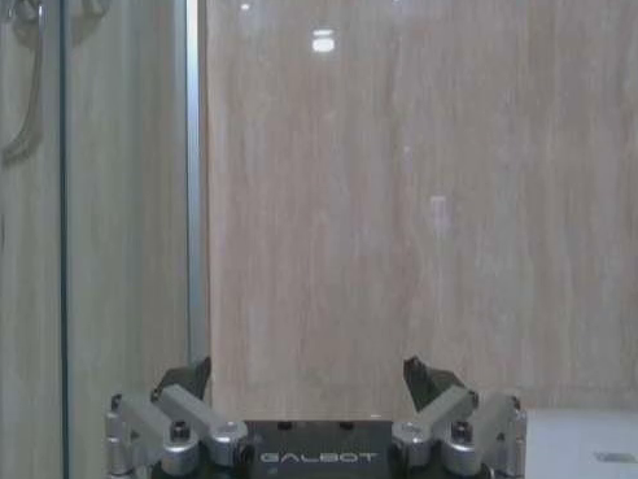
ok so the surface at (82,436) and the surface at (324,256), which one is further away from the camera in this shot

The surface at (324,256)

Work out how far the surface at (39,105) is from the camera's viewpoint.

387 mm

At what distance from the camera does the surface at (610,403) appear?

737 mm

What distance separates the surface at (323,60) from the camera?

785 mm

